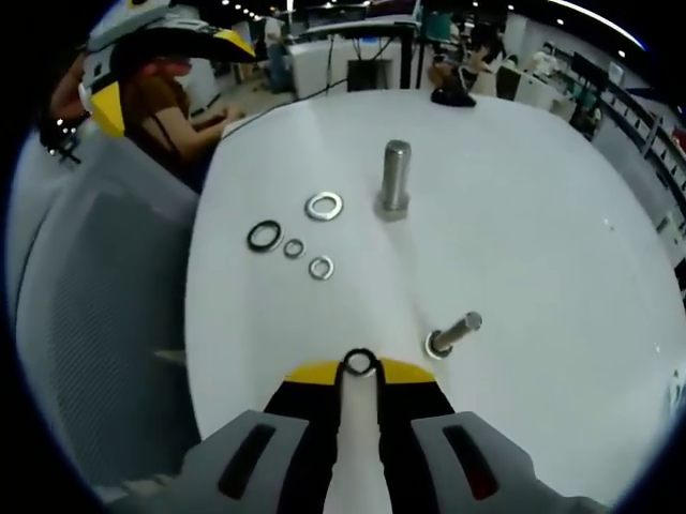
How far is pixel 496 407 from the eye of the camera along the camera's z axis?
10.9cm

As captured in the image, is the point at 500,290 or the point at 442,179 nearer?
the point at 500,290

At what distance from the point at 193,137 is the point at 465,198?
64.7 centimetres

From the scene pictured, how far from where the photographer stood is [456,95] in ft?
1.109

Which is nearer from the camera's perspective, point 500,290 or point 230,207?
point 500,290

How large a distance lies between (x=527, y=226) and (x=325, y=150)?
0.835ft

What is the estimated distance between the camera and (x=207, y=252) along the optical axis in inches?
7.50

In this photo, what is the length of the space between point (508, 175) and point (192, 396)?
1.351ft

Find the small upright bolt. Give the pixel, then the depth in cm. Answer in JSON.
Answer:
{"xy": [456, 333], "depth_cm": 9.9}

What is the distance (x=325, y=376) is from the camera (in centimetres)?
8.6

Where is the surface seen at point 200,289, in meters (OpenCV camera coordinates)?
(-0.134, 0.025, 0.170)

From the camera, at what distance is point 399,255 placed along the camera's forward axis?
177mm

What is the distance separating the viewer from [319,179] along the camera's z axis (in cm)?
23.1

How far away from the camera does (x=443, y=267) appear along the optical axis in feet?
0.554

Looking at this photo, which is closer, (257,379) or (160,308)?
(257,379)

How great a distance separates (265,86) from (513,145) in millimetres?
4606

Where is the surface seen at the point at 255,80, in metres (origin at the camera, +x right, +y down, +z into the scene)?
(-2.128, -4.030, 3.530)

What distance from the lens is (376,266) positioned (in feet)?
0.566

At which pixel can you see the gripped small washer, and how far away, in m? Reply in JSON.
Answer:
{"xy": [359, 363], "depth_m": 0.132}
